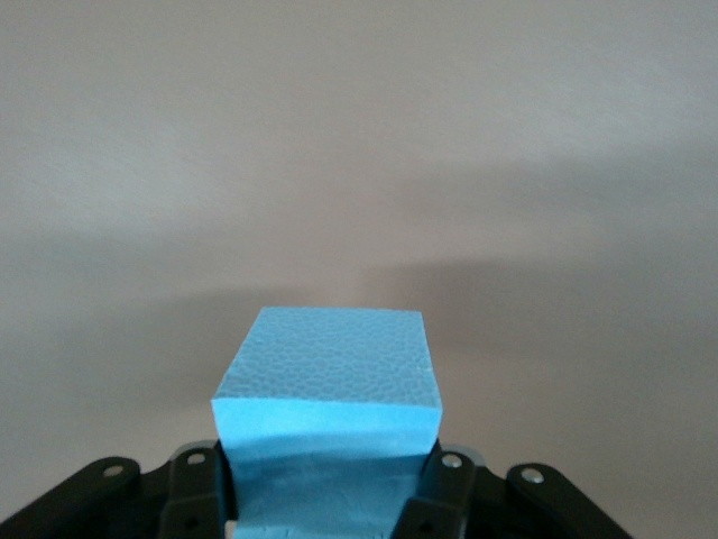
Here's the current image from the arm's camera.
[INFO] viewer distance to the spot at (52,139): 255 millimetres
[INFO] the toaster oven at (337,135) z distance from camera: not in view
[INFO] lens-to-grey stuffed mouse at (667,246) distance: not in the image
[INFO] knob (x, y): not in the image
[INFO] depth of the spot at (28,494): 300 millimetres
